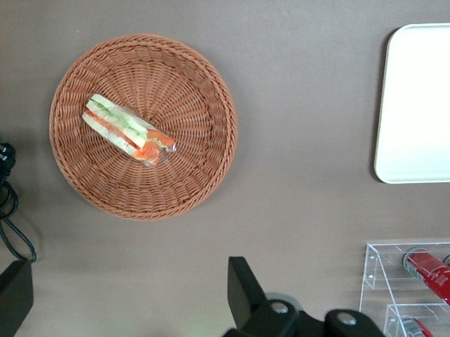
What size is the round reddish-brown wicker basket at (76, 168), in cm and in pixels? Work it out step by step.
Physical size ≈ 28.9 cm
Edge pixels: (52, 147), (234, 107)
Size in the image = √((234 − 52)² + (147 − 107)²) = 186 px
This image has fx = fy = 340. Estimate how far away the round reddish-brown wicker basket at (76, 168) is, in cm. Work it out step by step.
Distance from the camera = focal length × physical size / size in the image = 340 × 28.9 / 186 = 52.8 cm
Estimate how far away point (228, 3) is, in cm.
52.5
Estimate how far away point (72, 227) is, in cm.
61.5
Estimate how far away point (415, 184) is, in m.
0.592
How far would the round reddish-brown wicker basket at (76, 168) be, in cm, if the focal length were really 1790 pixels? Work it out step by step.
Distance from the camera = focal length × physical size / size in the image = 1790 × 28.9 / 186 = 278.1 cm
